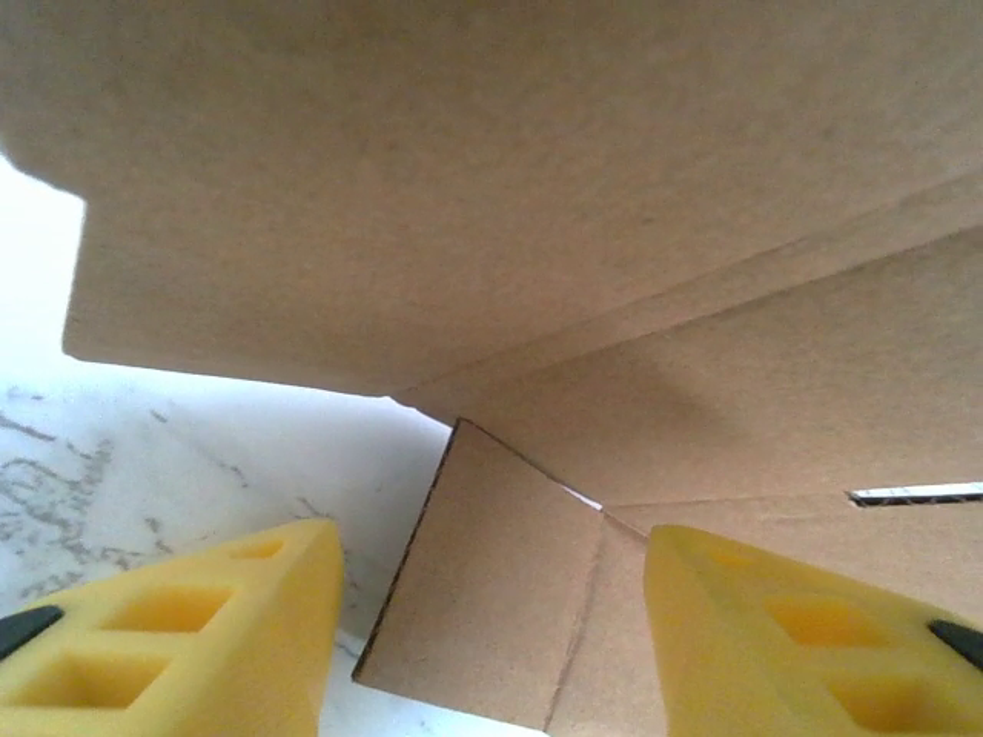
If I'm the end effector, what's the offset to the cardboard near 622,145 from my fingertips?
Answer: right 0.3 inches, up 2.6 inches, back 1.0 inches
